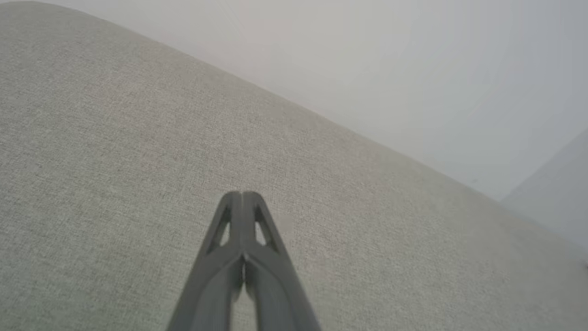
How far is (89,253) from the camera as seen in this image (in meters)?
0.174

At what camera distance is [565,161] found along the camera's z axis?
81.3 cm

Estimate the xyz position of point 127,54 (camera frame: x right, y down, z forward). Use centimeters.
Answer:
(-17.7, -11.8, 33.0)

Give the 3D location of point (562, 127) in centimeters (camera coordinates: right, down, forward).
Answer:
(55.6, -8.1, 75.3)

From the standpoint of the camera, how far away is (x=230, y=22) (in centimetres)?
57.7

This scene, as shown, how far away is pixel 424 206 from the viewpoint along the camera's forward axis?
0.362 meters

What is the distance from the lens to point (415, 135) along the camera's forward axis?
753 mm

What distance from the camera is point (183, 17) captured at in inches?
22.29

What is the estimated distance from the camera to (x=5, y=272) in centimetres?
14.7

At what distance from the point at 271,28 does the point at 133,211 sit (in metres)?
0.479

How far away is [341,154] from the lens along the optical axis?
1.195 feet

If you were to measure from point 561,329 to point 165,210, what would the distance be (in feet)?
1.202

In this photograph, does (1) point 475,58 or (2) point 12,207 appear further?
(1) point 475,58

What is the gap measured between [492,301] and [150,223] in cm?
28.7

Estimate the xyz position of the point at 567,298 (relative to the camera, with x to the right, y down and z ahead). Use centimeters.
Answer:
(28.0, 13.7, 37.8)

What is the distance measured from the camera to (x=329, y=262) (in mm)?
251

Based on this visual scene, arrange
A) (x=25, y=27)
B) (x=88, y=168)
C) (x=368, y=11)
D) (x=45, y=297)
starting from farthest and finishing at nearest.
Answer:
(x=368, y=11), (x=25, y=27), (x=88, y=168), (x=45, y=297)

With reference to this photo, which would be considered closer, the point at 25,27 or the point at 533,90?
the point at 25,27

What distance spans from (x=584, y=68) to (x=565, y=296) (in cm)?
50.4

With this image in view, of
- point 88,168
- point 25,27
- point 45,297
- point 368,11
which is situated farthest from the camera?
point 368,11

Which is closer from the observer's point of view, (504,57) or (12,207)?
(12,207)

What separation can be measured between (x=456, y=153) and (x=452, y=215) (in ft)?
1.514

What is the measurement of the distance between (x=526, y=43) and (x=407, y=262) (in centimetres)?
55.5
